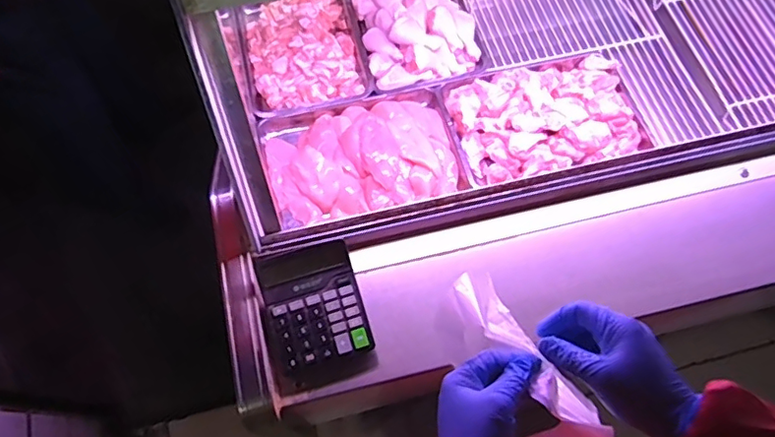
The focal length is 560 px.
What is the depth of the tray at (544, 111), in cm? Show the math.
Opposite edges: (459, 142), (629, 104)
Actual size ≈ 35.0 cm
Size in pixels = √((629 - 459)² + (142 - 104)²) = 174 px
Distance = focal length × actual size / size in pixels = 560 × 35.0 / 174 = 112.6 cm
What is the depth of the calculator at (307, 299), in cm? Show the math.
Opposite edges: (295, 250), (329, 362)
Actual size ≈ 14.7 cm
Size in pixels = √((329 - 295)² + (362 - 250)²) = 117 px
Distance = focal length × actual size / size in pixels = 560 × 14.7 / 117 = 70.4 cm
